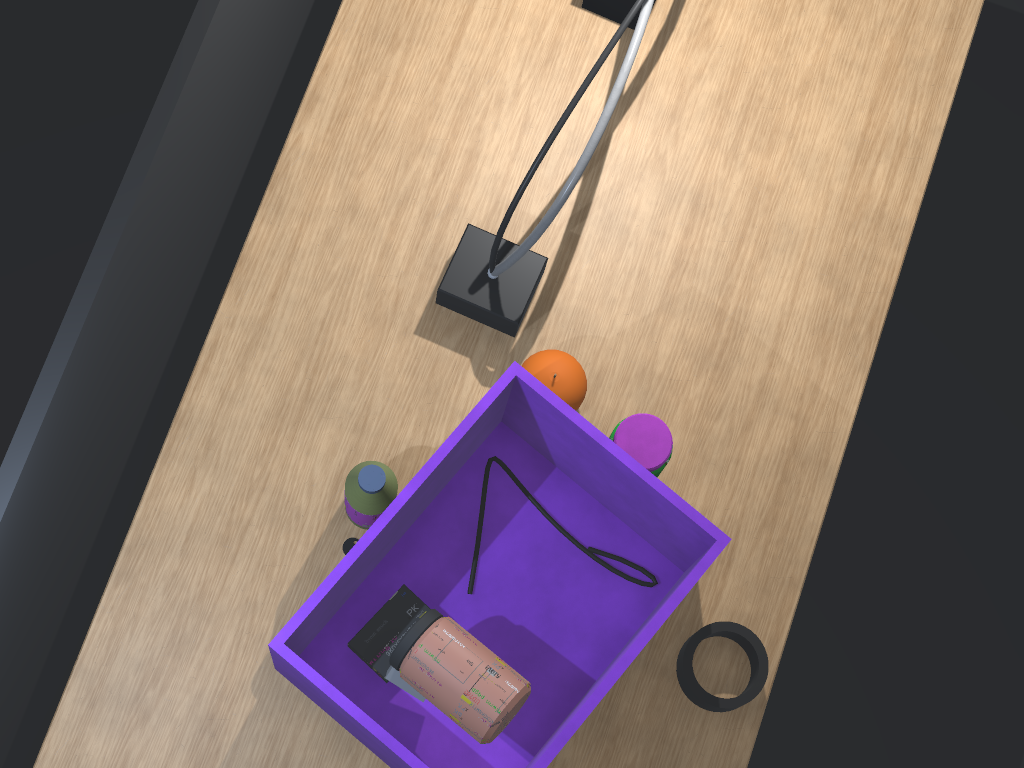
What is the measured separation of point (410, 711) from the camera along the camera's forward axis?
7.625ft

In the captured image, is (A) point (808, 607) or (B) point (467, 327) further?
(A) point (808, 607)

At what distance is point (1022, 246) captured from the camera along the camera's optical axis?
133.50 inches

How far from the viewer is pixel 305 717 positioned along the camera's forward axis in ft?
7.599

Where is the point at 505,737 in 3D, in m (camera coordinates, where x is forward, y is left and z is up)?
(2.325, 0.007, -0.400)

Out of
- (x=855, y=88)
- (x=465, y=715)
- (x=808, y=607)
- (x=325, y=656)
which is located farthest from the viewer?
(x=808, y=607)

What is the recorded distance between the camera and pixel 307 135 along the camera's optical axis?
2.487 m

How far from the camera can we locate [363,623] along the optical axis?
7.691ft

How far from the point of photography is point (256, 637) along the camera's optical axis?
7.657 feet

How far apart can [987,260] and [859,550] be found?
540 mm

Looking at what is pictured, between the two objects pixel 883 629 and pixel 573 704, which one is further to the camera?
pixel 883 629

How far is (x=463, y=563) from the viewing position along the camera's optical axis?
93.33 inches

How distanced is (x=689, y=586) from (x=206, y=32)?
29.83 inches

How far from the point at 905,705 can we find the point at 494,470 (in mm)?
1084

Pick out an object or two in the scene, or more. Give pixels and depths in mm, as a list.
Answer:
- bottle (369, 492): 2235 mm
- jar (460, 676): 2182 mm

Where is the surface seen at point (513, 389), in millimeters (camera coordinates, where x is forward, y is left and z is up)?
(2261, -2, -6)

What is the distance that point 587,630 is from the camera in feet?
7.752

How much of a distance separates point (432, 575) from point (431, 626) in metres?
0.162
